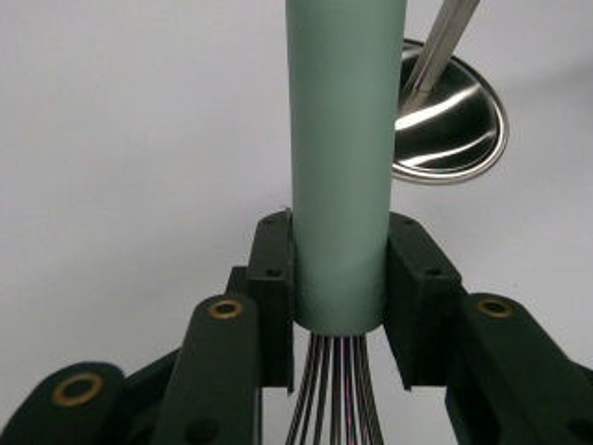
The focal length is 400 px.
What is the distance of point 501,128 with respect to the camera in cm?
29.9

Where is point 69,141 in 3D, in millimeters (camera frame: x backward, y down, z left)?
(-250, -51, 143)

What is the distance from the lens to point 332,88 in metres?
0.076

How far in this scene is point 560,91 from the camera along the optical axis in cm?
33.5

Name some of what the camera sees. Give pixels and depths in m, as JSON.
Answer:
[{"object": "whisk", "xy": [340, 167], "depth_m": 0.081}]

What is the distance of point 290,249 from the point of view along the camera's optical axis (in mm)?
91

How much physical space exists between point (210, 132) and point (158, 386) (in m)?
0.222

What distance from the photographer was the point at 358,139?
0.080 metres

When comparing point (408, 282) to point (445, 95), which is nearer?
point (408, 282)

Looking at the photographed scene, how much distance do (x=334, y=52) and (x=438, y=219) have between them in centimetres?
20.3

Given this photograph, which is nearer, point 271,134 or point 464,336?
point 464,336

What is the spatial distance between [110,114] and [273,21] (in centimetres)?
15.9

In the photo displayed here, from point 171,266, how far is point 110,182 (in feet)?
0.222

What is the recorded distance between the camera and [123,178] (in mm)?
242

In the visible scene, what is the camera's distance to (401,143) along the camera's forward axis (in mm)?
278

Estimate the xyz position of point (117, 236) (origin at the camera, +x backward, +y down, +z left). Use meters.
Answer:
(-0.223, 0.008, 0.100)

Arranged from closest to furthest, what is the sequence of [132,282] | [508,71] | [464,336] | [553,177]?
[464,336]
[132,282]
[553,177]
[508,71]

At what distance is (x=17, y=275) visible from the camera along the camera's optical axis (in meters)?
0.205
